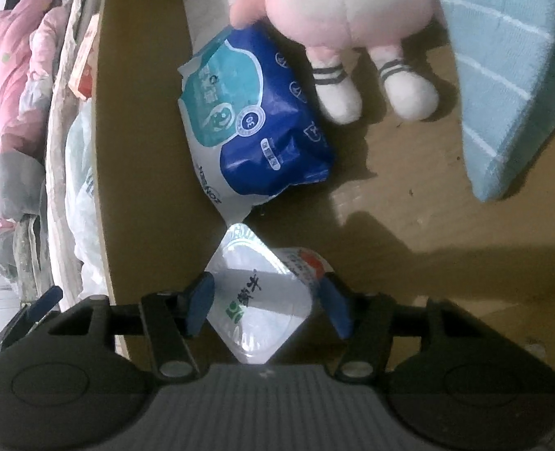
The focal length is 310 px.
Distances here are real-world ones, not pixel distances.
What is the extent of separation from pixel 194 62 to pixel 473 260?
0.788 ft

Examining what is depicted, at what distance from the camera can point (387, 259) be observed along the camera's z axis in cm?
17.5

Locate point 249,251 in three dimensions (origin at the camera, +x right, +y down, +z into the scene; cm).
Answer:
(-1.2, 1.2, 13.5)

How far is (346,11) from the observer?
12.4 cm

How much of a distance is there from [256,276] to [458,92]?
0.492 ft

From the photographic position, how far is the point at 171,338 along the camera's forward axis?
7.0 cm

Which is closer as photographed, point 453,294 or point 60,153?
point 453,294

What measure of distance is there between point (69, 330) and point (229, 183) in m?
0.134

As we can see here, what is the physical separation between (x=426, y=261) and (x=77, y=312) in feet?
0.550

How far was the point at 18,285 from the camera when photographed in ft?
2.243

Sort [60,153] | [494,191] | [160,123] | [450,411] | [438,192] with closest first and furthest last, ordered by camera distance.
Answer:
1. [450,411]
2. [494,191]
3. [438,192]
4. [160,123]
5. [60,153]

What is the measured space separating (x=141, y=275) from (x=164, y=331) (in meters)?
0.100

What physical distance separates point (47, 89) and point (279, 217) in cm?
85.2

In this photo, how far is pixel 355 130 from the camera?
0.182 m

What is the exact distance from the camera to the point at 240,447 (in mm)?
39

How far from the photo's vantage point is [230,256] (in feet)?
0.459

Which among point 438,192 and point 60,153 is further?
point 60,153

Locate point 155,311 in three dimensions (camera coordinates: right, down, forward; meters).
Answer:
(-0.036, 0.026, 0.084)

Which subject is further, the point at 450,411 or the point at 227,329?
the point at 227,329

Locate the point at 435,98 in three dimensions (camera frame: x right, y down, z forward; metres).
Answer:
(0.087, -0.068, 0.143)

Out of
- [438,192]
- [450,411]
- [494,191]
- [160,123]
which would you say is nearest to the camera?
[450,411]

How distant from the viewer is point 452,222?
15.1 cm

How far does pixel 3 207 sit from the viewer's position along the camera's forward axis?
0.568m
